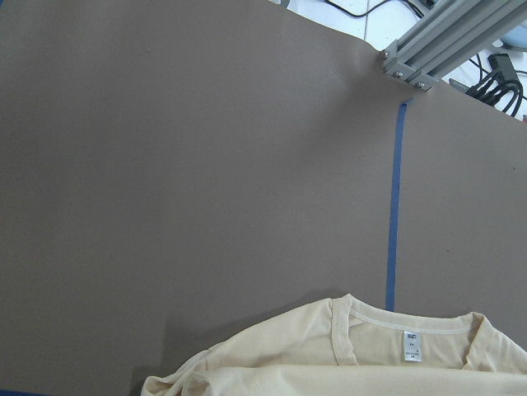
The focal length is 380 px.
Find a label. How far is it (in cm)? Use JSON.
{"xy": [412, 338], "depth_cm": 36.0}
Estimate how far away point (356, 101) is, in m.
0.420
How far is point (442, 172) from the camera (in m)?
0.442
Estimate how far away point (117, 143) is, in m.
0.310
